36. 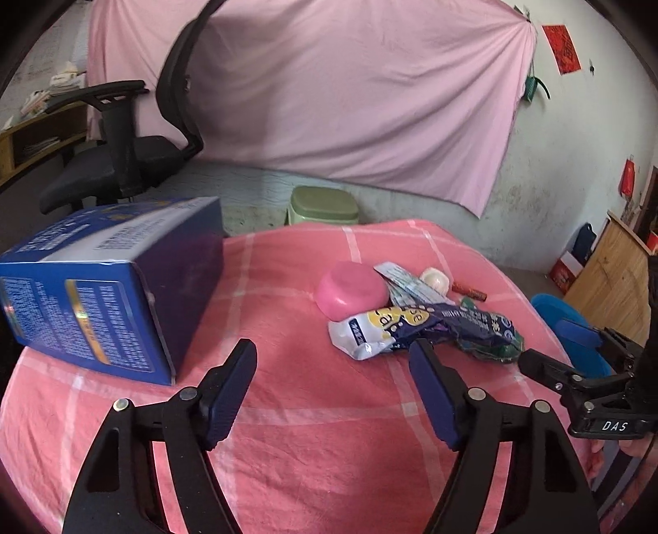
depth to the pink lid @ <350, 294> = 0.176 metres
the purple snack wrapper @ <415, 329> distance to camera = 0.144 metres
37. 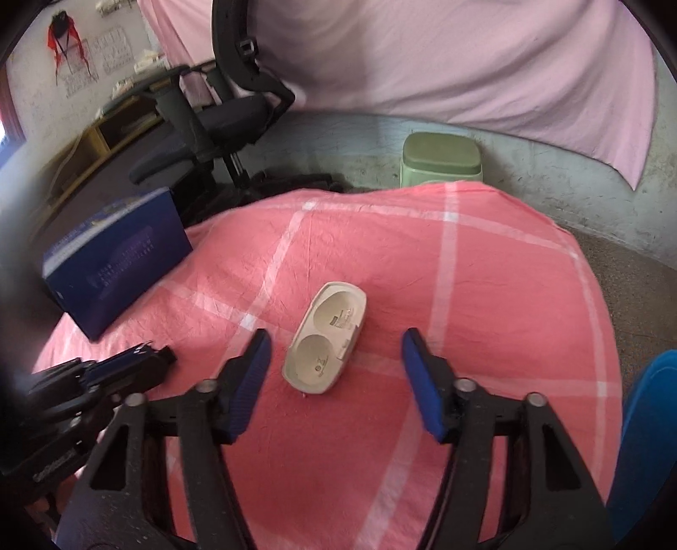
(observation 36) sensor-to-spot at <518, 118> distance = 0.776 metres
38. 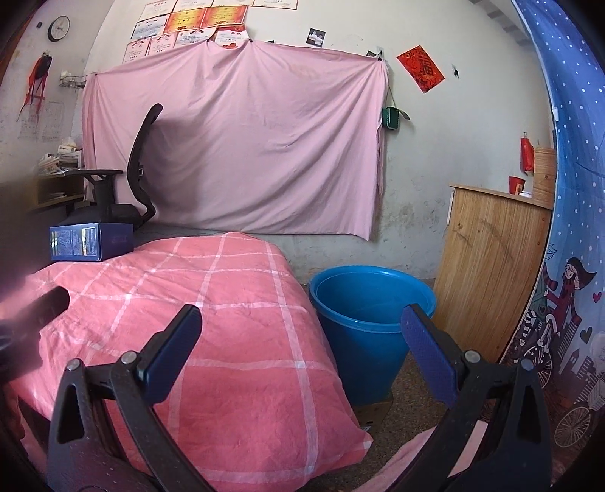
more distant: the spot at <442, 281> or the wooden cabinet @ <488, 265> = the spot at <442, 281>
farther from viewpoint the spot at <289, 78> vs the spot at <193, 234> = the spot at <193, 234>
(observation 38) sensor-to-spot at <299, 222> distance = 1.283 metres
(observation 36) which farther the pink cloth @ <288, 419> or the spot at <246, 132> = the spot at <246, 132>
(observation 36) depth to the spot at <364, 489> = 0.088 metres
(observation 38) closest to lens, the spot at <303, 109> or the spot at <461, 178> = the spot at <303, 109>
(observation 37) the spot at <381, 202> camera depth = 0.182 metres
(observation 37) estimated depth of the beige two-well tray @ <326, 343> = 0.114 metres
